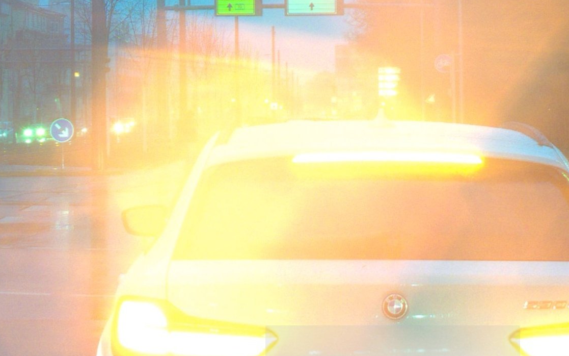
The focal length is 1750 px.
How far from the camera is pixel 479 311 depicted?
4.86 m

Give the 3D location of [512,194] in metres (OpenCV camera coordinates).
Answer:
(0.65, 0.05, 4.93)

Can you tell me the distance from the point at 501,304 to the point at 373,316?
0.36 m

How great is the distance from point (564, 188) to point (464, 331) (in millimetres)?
489

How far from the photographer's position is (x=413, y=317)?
191 inches

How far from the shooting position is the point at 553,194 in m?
4.85

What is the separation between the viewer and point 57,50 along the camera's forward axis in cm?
4923

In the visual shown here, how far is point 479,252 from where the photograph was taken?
16.0ft

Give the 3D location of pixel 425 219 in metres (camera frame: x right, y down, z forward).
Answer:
(0.39, 0.11, 4.88)

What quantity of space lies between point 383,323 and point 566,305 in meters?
0.51

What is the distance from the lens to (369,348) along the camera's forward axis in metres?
4.84

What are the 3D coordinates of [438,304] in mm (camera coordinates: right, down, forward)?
(428, 350, 4860)

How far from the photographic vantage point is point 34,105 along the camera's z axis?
44798mm

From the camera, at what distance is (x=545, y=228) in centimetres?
485

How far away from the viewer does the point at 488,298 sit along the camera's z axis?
4.86 metres

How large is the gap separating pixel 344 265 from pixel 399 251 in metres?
0.16

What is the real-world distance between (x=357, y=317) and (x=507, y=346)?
433mm

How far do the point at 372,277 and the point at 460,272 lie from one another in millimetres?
254
